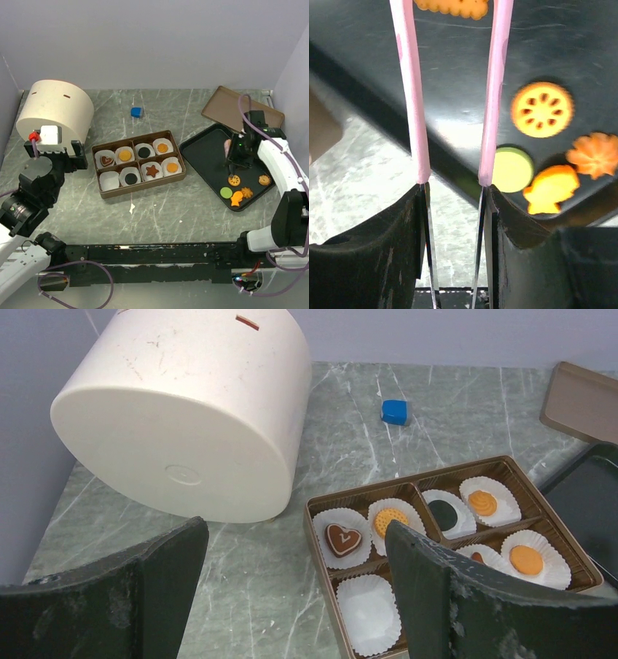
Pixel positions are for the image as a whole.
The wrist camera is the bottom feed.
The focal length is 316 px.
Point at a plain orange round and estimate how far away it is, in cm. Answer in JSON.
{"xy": [526, 559], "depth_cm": 42.7}
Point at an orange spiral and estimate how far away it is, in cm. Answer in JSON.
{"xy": [483, 501], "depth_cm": 46.6}
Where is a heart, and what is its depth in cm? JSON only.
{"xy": [343, 538], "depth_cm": 42.4}
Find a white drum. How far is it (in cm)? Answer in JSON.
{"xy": [183, 418], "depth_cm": 25.2}
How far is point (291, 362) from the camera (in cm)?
32.0
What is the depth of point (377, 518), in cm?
44.1
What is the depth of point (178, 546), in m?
0.115
